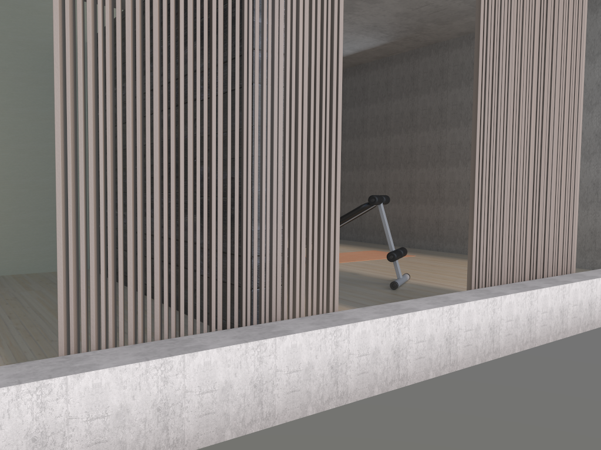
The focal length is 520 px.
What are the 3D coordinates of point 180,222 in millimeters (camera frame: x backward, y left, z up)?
(-1771, 409, 9)

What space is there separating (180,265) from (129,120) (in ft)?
1.66

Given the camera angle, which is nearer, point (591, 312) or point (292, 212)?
point (292, 212)

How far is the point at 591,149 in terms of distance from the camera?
5346 millimetres

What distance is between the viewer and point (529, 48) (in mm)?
2954

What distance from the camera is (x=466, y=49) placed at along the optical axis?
6.52 meters

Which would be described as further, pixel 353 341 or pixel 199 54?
pixel 353 341

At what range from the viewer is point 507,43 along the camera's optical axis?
2832mm

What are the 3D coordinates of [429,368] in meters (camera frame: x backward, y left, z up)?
(-2.27, -0.57, -0.63)

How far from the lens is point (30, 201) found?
4.67 metres

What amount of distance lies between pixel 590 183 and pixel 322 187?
14.3 ft

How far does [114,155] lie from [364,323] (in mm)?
1098

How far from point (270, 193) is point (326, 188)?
0.80 ft

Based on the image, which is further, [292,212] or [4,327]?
[4,327]

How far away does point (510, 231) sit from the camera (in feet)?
9.66

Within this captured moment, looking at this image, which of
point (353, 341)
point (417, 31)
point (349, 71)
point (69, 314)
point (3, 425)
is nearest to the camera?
point (3, 425)

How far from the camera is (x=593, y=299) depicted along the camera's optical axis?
3.14m

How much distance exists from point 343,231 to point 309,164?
6.45 meters

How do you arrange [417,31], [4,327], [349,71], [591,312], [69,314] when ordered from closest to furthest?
[69,314]
[4,327]
[591,312]
[417,31]
[349,71]

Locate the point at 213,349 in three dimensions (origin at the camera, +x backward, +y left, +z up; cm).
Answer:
(-164, 27, -39)

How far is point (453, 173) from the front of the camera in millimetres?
6729

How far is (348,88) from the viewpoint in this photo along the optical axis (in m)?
8.32

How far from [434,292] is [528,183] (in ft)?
4.21
